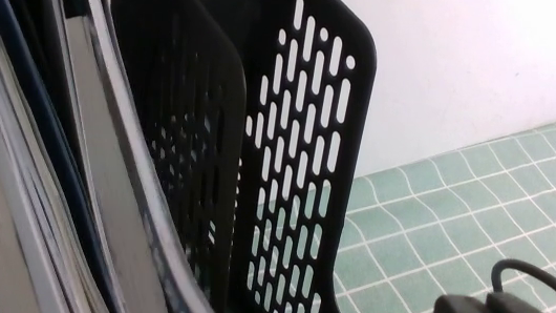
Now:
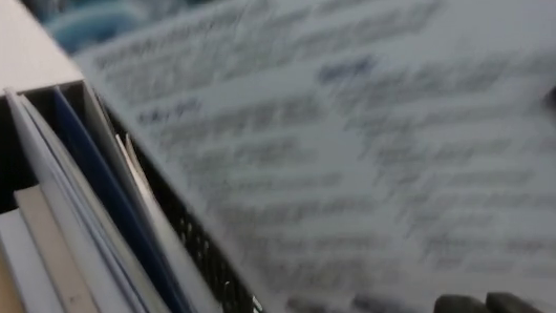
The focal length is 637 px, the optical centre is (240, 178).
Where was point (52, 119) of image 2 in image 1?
out of view
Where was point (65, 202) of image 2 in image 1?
out of view
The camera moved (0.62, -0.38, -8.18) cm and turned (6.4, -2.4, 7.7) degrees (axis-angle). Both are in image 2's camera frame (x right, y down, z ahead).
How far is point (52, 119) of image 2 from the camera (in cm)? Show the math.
In image 1: out of view, so can't triangulate
Depth ≈ 36.3 cm
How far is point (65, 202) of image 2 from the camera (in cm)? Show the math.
In image 1: out of view, so can't triangulate
Depth ≈ 30.5 cm
